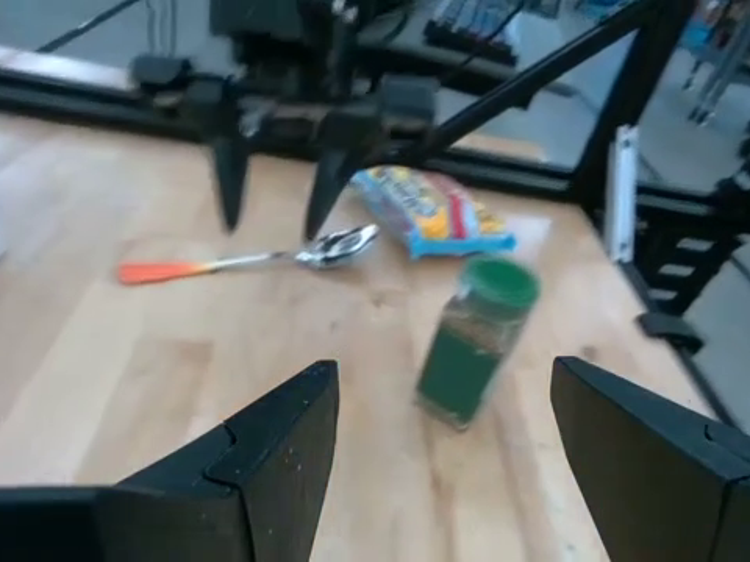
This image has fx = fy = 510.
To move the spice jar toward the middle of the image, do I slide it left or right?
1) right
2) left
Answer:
2
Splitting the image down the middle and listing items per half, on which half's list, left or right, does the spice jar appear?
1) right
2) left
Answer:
1
